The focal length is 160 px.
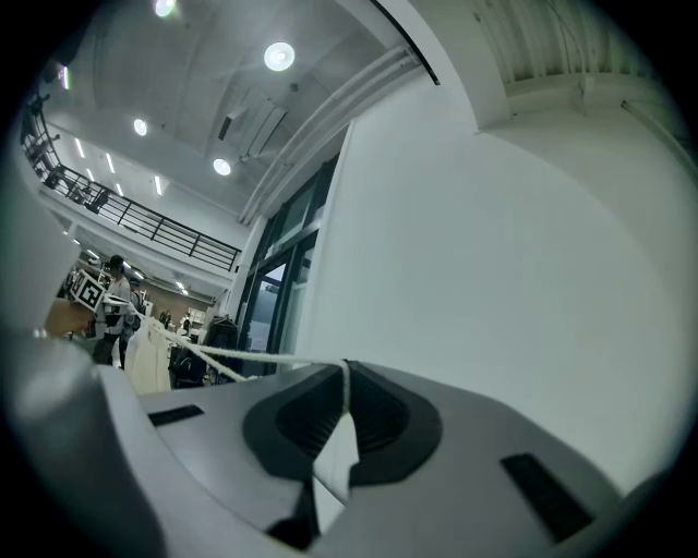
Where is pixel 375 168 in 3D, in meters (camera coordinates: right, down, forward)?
(0.162, -0.807, 1.037)

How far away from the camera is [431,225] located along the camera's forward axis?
24.19 inches

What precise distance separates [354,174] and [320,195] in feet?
5.218

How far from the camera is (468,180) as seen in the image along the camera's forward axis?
54.8 cm

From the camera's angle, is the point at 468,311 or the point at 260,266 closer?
the point at 468,311

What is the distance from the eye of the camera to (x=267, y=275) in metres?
3.123

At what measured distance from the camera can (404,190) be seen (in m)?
0.781

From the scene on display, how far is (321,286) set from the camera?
0.971 meters

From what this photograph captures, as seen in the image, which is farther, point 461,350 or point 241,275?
point 241,275

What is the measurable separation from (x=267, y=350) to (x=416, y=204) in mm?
1981

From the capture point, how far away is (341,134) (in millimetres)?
2372

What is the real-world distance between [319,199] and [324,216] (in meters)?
1.589

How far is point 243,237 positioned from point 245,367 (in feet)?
13.996

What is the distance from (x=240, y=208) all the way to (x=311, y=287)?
572.1cm

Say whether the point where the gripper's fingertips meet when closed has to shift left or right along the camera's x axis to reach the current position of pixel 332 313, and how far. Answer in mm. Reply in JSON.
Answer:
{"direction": "left", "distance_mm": 100}

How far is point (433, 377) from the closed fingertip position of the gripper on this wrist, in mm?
478

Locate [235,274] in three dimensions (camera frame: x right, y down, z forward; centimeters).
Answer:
(-317.8, -19.7, 389.5)

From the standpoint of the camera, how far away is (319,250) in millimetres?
1093

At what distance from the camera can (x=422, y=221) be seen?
0.646 metres

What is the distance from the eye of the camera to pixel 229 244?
177.63 inches

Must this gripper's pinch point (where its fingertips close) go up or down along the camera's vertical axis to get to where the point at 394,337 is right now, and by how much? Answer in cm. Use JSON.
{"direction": "down", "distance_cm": 14.9}

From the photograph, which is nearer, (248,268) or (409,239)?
(409,239)

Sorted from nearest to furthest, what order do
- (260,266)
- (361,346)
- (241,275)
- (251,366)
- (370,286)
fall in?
1. (361,346)
2. (370,286)
3. (251,366)
4. (260,266)
5. (241,275)

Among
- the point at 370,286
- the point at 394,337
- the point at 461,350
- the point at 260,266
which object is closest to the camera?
the point at 461,350

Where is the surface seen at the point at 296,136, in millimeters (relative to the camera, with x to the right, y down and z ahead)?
(-1120, -2852, 2536)

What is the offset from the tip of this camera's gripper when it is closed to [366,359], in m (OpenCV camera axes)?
(0.062, 0.252, 0.504)

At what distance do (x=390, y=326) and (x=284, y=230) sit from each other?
3554 millimetres
